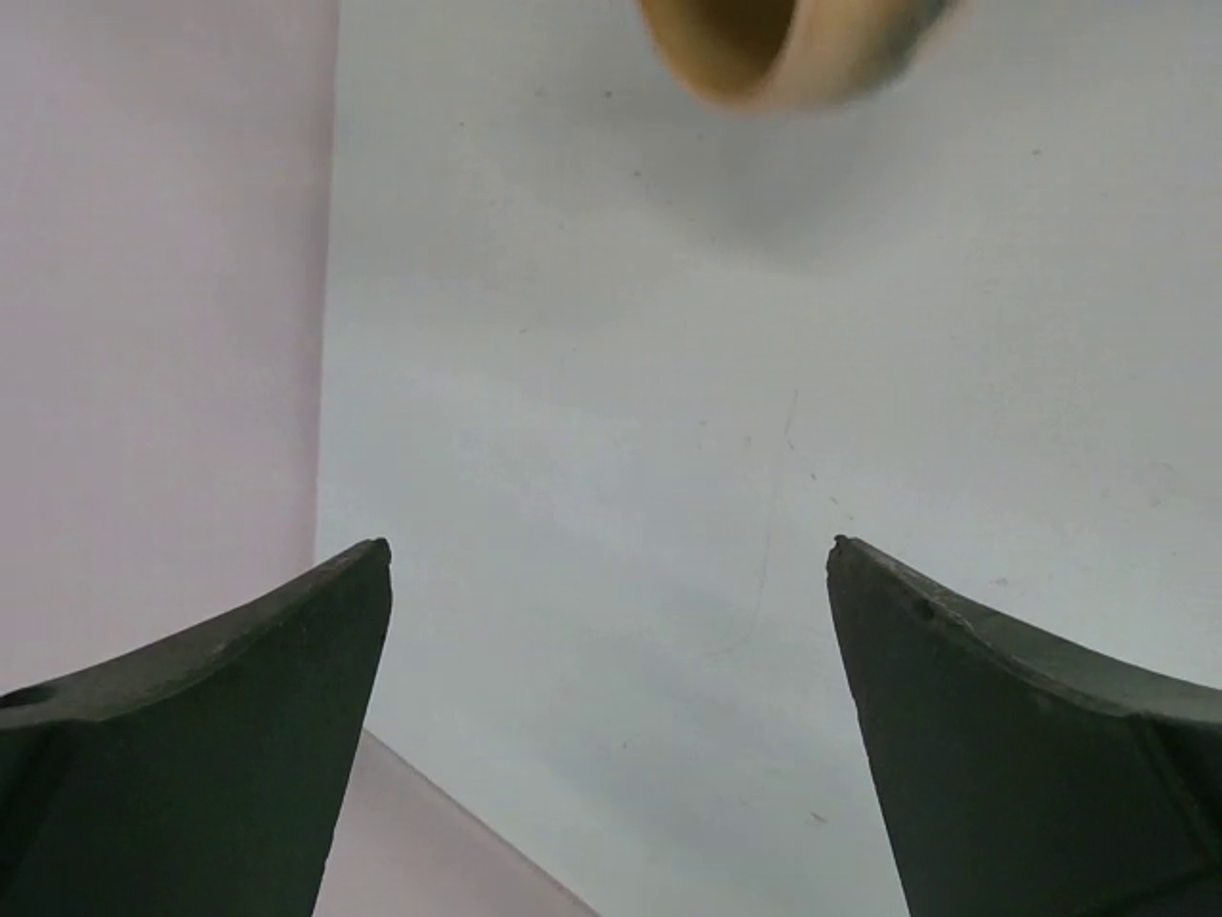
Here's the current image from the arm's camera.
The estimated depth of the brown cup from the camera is 24.0 centimetres.
